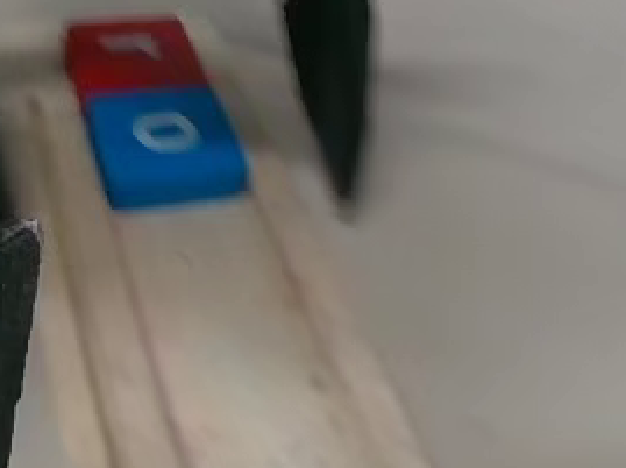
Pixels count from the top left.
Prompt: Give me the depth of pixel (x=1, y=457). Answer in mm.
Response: 90 mm

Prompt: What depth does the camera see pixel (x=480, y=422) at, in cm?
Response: 18.0 cm

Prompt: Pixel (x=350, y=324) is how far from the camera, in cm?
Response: 19.1 cm

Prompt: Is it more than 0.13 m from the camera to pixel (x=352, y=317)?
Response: Yes

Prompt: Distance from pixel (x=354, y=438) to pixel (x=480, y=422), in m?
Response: 0.025 m

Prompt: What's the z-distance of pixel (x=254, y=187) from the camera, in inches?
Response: 8.5 in

